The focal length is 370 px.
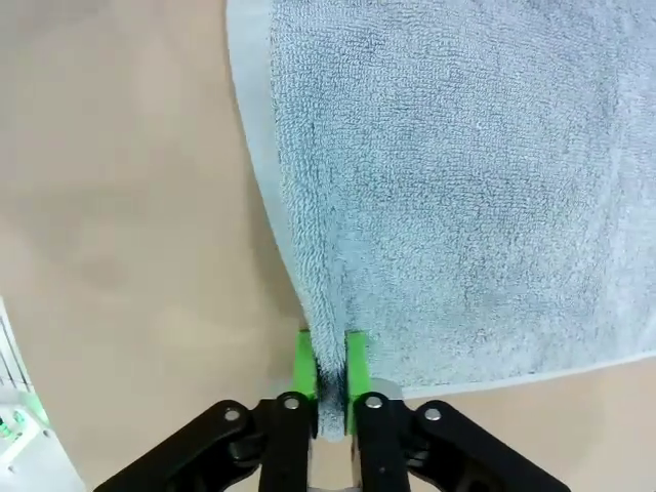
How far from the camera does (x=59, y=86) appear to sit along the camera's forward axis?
0.385 feet

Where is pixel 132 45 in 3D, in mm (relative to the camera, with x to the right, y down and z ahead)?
(-77, -82, 115)

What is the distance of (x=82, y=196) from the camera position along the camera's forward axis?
133mm

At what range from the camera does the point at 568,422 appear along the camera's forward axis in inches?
7.03

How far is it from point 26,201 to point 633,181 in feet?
0.932

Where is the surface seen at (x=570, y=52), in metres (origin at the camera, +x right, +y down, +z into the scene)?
(0.099, -0.083, 0.113)

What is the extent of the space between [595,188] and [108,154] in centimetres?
20.5

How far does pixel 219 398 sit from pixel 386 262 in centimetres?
10.3

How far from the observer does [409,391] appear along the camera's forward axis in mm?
154

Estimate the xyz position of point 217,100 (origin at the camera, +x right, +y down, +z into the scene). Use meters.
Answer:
(-0.041, -0.056, 0.124)

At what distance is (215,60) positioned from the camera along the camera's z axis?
0.119 meters

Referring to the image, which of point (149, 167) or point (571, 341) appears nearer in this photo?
point (149, 167)

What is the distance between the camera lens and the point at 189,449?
7.9cm

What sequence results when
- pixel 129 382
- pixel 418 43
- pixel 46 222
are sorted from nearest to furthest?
pixel 418 43 → pixel 46 222 → pixel 129 382

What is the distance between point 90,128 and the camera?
0.407 feet

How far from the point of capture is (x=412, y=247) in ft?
0.442

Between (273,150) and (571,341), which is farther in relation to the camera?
(571,341)

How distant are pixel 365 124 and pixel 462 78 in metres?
0.040

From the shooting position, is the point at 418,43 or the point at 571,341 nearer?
the point at 418,43

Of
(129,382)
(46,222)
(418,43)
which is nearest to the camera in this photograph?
(418,43)

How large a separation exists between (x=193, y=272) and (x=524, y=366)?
156 millimetres

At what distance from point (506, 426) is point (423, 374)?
0.077 metres

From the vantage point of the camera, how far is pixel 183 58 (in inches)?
4.65
